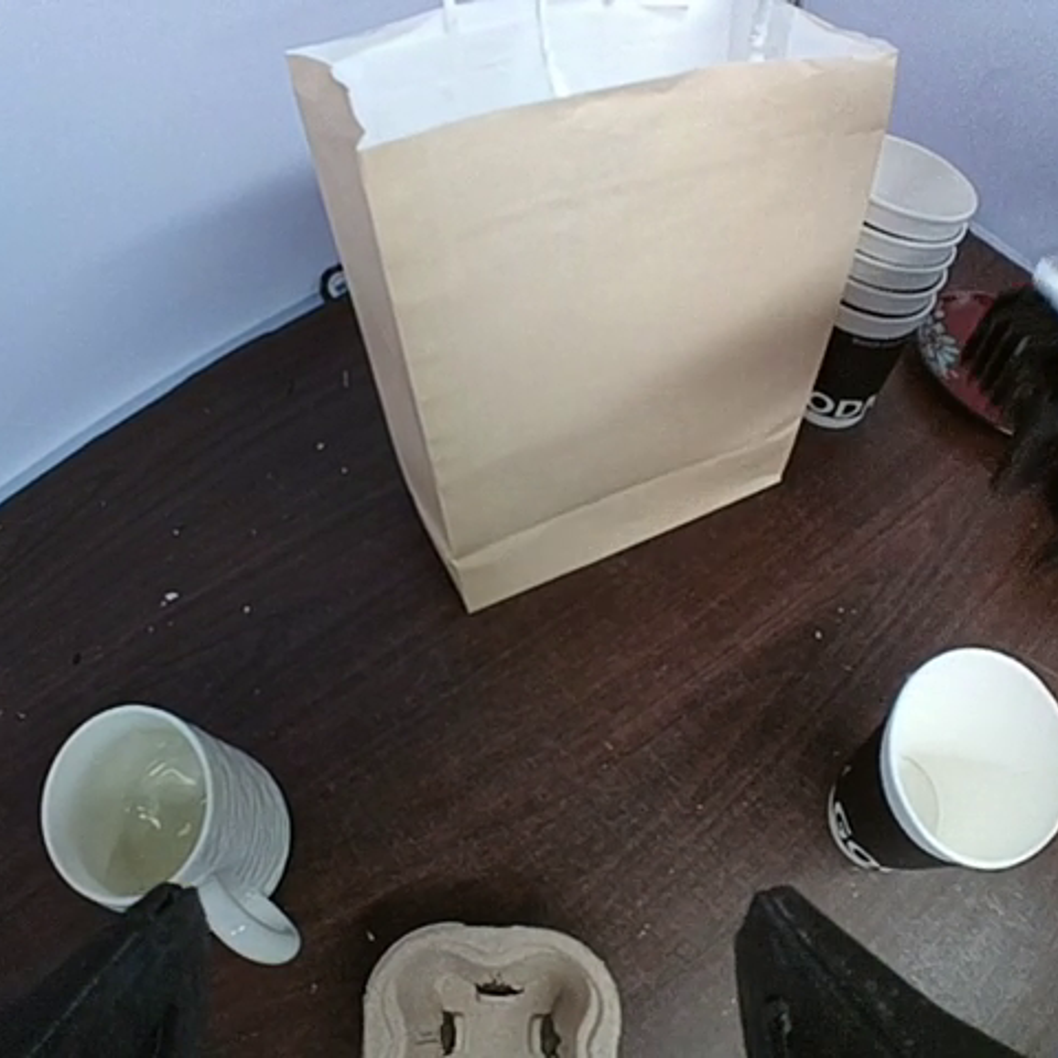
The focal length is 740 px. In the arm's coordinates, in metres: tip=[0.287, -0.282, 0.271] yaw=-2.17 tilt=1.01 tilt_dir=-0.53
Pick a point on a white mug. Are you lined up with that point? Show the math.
White mug: pixel (162, 805)
Where the gripper would land if it went straight down: (530, 967)
Gap right in the picture ≈ -0.190 m
Gap up in the picture ≈ 0.072 m
Picture right, in the arm's axes = (cos(yaw), sin(yaw)) = (cos(-2.17), sin(-2.17)) = (-0.564, -0.826)
Picture up, in the arm's axes = (-sin(yaw), cos(yaw)) = (0.826, -0.564)
Move = gap right × picture right + gap up × picture up = -0.190 × (-0.564, -0.826) + 0.072 × (0.826, -0.564) = (0.167, 0.116) m
Goal = tip + move = (0.287, -0.282) + (0.167, 0.116) = (0.454, -0.166) m
Distance to move = √(0.167² + 0.116²) = 0.203 m
Lined up (within 0.02 m)? 0.203 ≥ 0.02, so no
